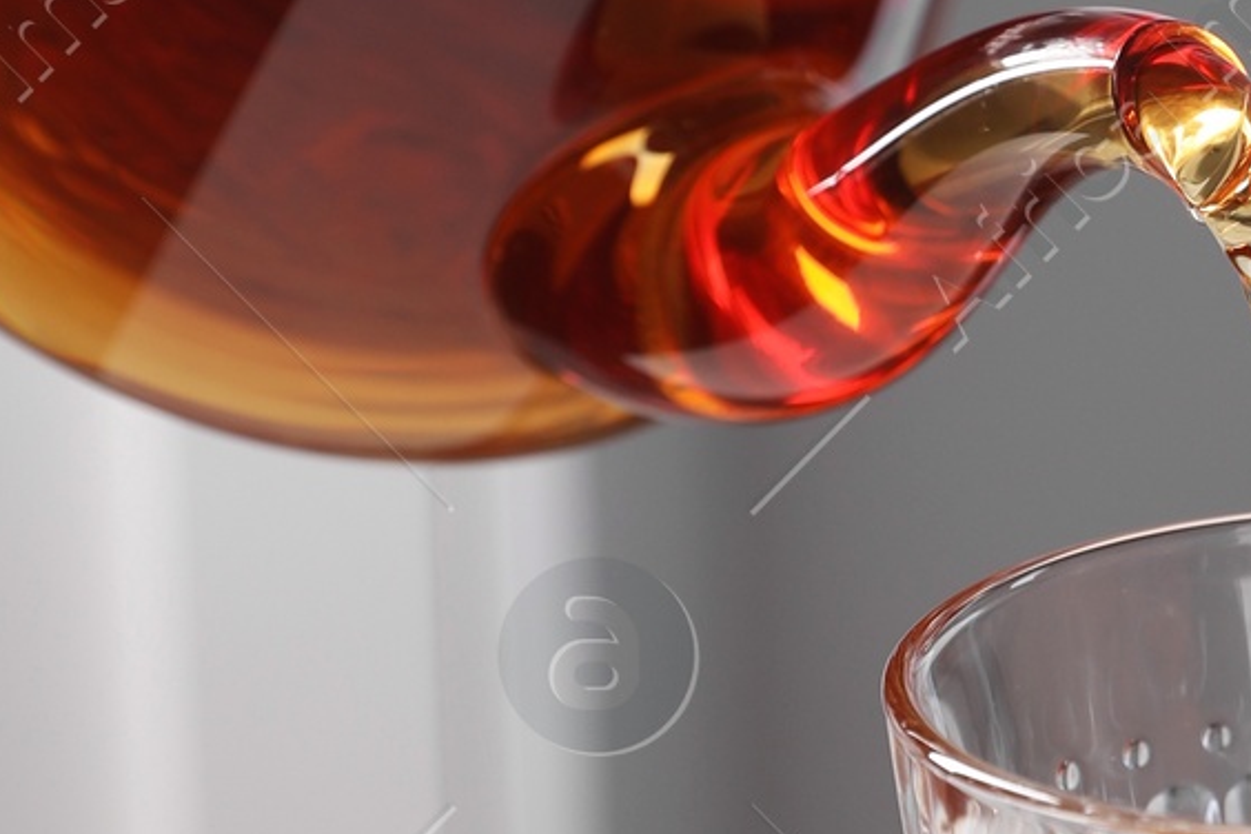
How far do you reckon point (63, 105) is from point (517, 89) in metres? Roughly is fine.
0.04 meters
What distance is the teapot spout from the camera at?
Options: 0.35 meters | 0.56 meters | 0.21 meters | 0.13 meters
0.56 meters
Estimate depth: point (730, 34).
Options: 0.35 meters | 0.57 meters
0.57 meters
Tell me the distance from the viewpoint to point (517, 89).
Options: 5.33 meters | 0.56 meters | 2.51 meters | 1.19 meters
0.56 meters
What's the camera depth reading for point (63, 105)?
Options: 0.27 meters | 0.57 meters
0.57 meters
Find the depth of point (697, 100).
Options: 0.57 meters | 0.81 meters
0.57 meters
